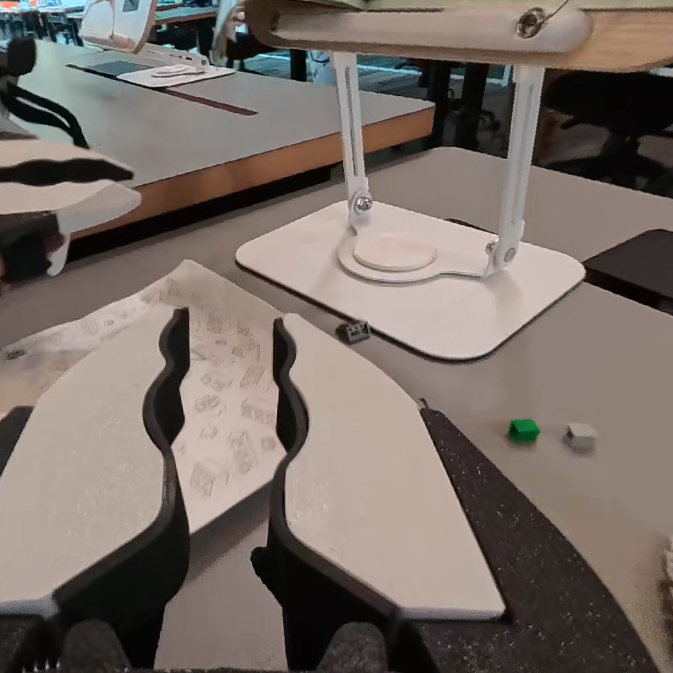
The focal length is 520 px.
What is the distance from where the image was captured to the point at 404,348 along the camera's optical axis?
33.8 cm

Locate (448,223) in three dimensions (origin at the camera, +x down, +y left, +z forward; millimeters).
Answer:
(-93, -84, 479)

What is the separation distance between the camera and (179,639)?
18.2 centimetres

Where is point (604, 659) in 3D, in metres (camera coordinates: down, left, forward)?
(0.036, -0.028, 0.064)

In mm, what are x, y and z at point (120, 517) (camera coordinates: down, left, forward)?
(26, 31, 67)

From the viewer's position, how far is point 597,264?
42.6 centimetres

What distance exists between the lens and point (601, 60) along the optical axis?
26.4 centimetres

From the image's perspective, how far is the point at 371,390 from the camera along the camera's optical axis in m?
0.10

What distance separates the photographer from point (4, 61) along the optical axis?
1.328 feet

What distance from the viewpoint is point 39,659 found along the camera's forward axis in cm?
5.4

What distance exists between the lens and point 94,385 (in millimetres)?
91

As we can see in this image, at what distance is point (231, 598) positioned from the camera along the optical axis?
19.7 centimetres
